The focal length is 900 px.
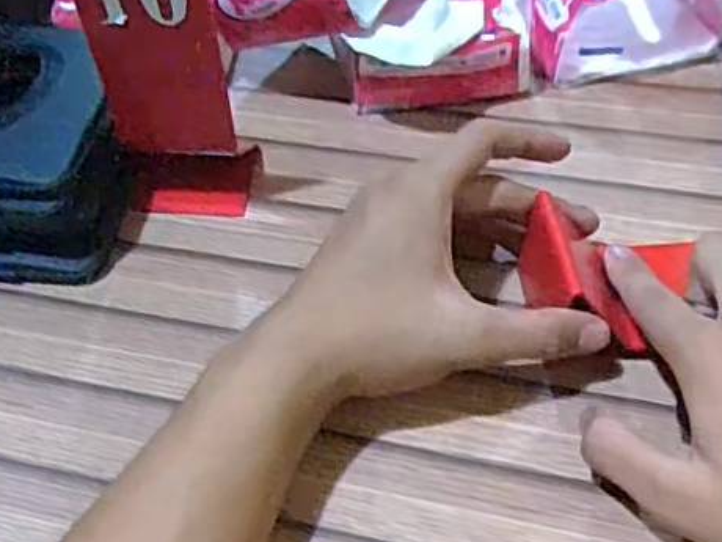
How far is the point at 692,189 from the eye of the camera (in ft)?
1.54

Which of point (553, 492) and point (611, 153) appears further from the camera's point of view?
point (611, 153)

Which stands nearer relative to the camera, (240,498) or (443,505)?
(240,498)

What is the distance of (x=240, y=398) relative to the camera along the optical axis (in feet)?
1.06

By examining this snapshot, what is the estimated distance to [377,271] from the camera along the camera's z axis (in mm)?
353

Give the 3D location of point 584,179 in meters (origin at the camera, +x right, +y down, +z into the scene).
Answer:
(0.114, -0.047, 0.470)

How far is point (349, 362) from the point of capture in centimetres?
33.7

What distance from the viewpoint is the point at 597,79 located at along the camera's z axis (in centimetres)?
52.4

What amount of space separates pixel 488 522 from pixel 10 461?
0.667 feet

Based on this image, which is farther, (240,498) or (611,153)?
(611,153)

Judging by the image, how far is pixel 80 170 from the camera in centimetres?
43.7

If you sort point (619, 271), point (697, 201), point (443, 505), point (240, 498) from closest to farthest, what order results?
point (240, 498)
point (443, 505)
point (619, 271)
point (697, 201)

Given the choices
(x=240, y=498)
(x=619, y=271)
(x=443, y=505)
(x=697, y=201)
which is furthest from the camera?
(x=697, y=201)

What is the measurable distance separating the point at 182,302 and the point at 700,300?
230 mm

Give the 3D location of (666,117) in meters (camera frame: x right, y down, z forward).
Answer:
(0.165, -0.084, 0.499)

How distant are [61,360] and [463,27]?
26.5cm

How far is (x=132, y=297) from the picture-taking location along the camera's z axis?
1.397 feet

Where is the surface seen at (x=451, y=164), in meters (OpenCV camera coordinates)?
(0.037, -0.044, 0.369)

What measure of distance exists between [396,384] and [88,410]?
0.15m

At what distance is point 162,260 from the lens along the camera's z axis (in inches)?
17.53

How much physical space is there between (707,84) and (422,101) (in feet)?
0.52

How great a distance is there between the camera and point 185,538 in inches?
11.36

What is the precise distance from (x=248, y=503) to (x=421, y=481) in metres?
0.09
